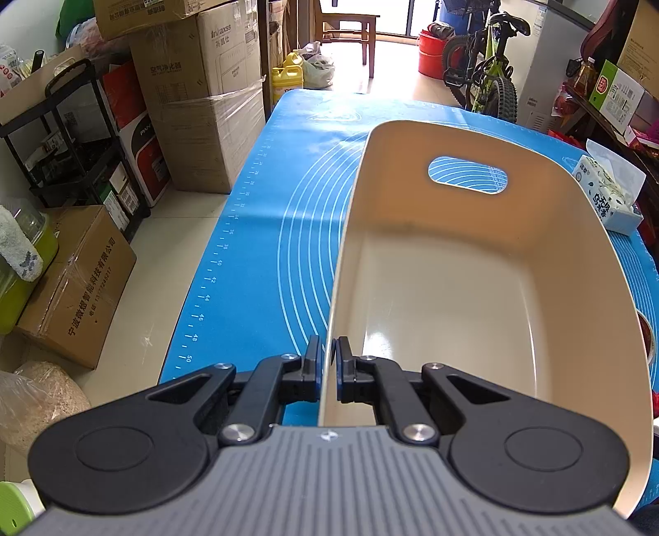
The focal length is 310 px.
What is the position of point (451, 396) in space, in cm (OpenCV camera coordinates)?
(3.1, 3.3, 7.1)

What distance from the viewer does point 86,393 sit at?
22.75 inches

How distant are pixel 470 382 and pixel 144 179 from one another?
3.597 feet

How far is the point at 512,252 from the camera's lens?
0.291 metres

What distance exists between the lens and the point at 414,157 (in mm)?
250

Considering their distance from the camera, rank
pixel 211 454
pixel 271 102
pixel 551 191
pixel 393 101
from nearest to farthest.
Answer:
1. pixel 211 454
2. pixel 551 191
3. pixel 393 101
4. pixel 271 102

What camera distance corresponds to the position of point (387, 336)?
0.802ft

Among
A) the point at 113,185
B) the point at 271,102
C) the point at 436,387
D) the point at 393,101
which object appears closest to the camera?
the point at 436,387

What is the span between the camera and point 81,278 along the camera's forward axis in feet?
1.910

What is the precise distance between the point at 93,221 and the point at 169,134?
1.217 feet

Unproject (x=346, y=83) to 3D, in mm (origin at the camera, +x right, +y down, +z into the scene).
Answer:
(94, -1104, 1587)

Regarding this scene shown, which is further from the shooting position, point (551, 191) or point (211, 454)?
point (551, 191)

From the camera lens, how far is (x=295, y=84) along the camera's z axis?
1209mm

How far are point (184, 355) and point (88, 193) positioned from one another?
769 mm

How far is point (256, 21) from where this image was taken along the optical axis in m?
0.786

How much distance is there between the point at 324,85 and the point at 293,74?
0.361 metres

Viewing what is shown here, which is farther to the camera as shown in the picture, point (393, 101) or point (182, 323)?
point (393, 101)

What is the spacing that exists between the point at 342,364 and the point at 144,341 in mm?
772

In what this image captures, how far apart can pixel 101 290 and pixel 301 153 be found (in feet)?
2.202

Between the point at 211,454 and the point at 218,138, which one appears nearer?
the point at 211,454

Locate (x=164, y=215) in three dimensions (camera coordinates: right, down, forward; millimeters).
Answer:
(-576, -186, 945)

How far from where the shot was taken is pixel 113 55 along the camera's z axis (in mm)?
560

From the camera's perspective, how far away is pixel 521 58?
1.004 m
